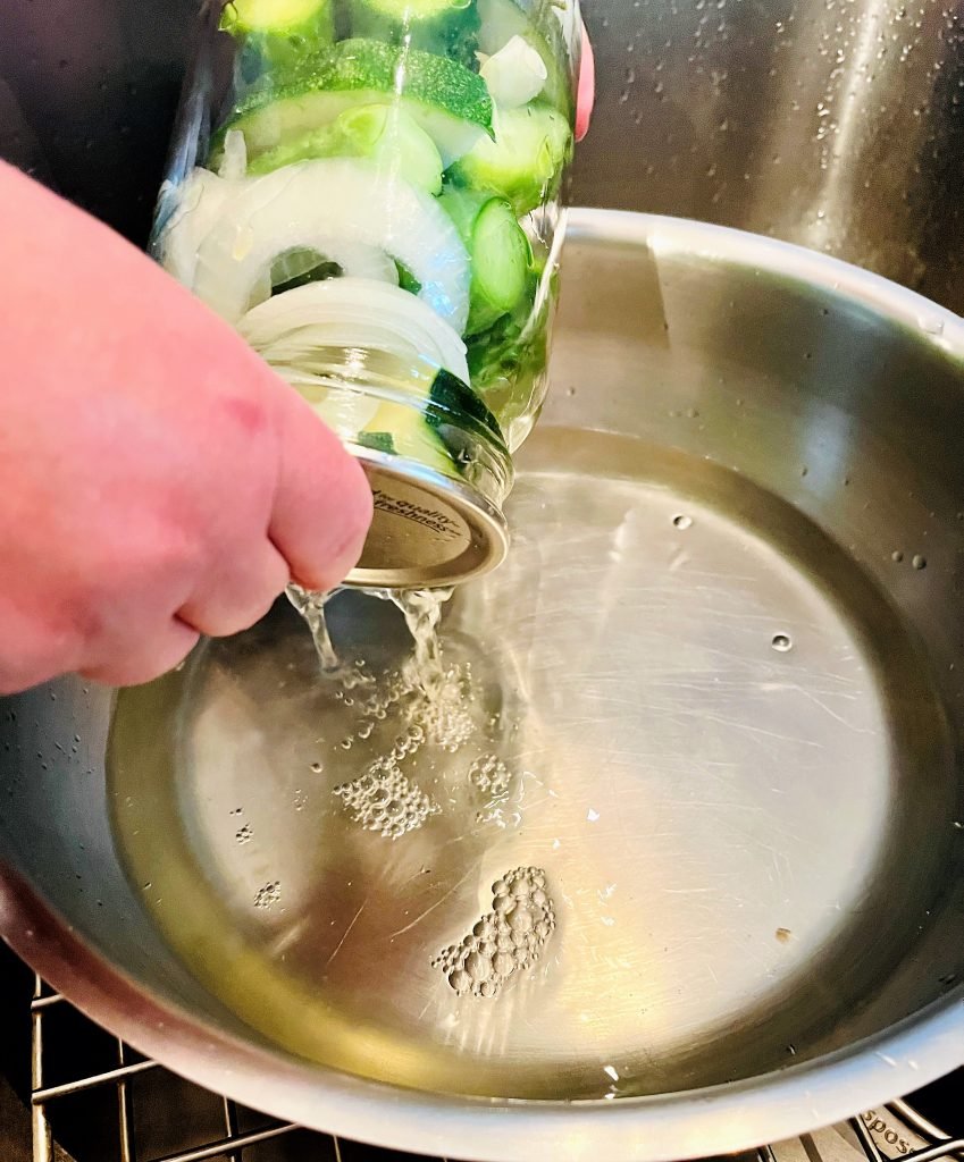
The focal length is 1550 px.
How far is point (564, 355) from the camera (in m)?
0.586
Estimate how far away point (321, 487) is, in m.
0.315
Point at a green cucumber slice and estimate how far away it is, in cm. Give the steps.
Position in the image: (363, 86)
Opposite edges: (237, 107), (486, 93)
Apparent span = √((486 − 237)² + (107 − 93)²) = 249 px
True span ≈ 6.2 cm
Depth = focal length × true span / apparent span = 1550 × 6.2 / 249 = 38.6 cm
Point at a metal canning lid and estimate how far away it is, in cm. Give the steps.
Position in the image: (426, 528)
Opposite edges: (375, 510), (504, 554)
Apparent span = √((504 − 375)² + (554 − 510)²) = 136 px
True span ≈ 3.9 cm
Depth = focal length × true span / apparent span = 1550 × 3.9 / 136 = 44.4 cm
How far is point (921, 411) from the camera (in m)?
0.529
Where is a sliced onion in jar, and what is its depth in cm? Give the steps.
Position in the image: (337, 233)
Opposite edges: (209, 233), (461, 240)
Apparent span = √((461 − 209)² + (240 − 233)²) = 252 px
True span ≈ 6.1 cm
Depth = focal length × true span / apparent span = 1550 × 6.1 / 252 = 37.5 cm
